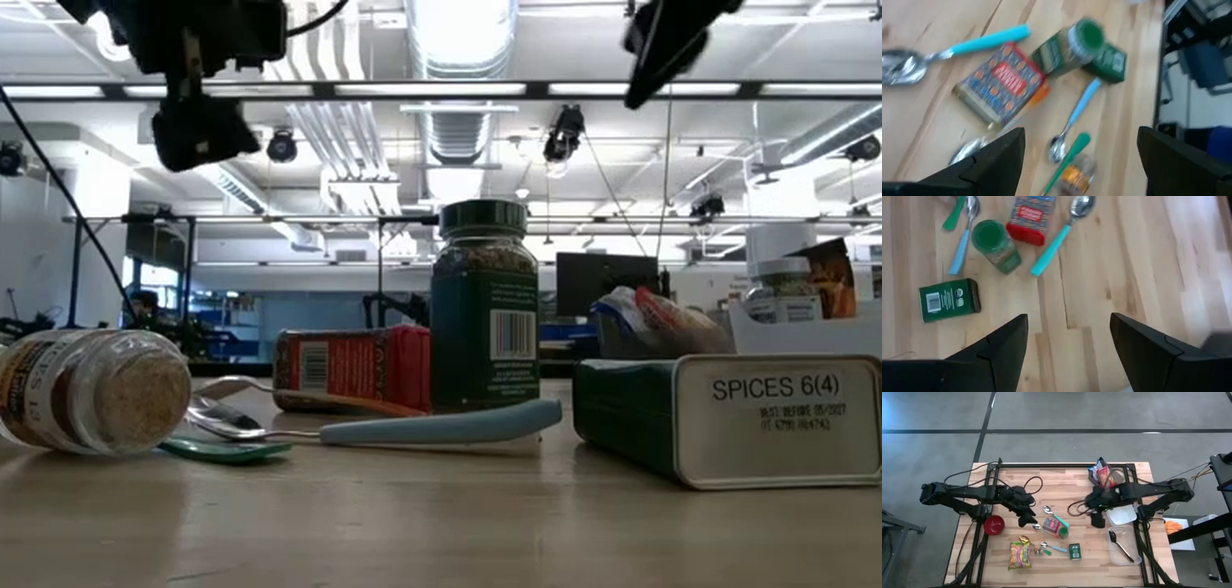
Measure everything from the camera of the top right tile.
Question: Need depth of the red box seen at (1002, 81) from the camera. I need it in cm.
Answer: Around 23.9 centimetres.

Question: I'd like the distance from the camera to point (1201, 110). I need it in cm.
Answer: Around 237.8 centimetres.

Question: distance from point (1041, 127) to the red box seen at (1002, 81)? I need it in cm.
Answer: Around 9.5 centimetres.

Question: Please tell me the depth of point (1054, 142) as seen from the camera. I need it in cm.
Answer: Around 30.3 centimetres.

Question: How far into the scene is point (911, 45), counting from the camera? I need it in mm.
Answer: Around 236 millimetres.

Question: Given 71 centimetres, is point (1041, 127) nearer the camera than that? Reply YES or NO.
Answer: YES.

